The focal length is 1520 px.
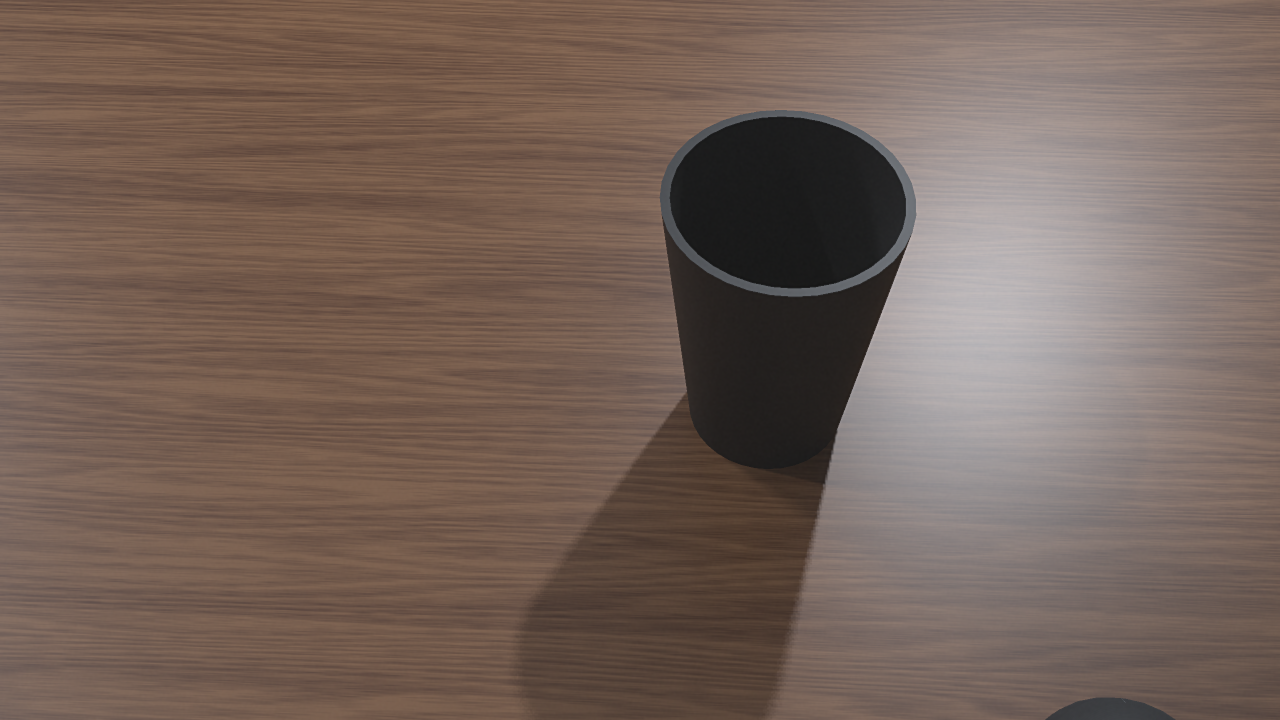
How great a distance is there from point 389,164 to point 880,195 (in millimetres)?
227

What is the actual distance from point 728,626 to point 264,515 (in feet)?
0.528

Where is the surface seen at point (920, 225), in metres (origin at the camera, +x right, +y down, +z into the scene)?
(0.110, -0.053, 0.596)

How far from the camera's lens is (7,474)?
0.525 meters

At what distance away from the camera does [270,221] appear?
0.597 m

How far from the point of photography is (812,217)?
1.662 ft

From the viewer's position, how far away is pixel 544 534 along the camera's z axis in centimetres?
51.0

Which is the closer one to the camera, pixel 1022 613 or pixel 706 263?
pixel 706 263

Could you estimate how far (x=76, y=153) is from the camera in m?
0.620

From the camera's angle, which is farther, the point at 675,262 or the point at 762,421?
the point at 762,421

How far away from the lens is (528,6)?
0.677 metres

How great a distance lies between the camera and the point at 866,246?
49.4cm

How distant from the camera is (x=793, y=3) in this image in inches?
26.68

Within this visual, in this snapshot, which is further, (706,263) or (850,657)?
(850,657)

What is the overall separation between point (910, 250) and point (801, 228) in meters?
0.091

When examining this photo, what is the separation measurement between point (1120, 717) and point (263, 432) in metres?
0.299

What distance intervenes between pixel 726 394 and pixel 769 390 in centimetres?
1.7

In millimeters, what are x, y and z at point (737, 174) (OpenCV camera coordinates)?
(32, -60, 494)

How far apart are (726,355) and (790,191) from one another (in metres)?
0.066

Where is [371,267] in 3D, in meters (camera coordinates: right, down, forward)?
(-0.103, -0.035, 0.583)

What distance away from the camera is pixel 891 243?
0.472 metres
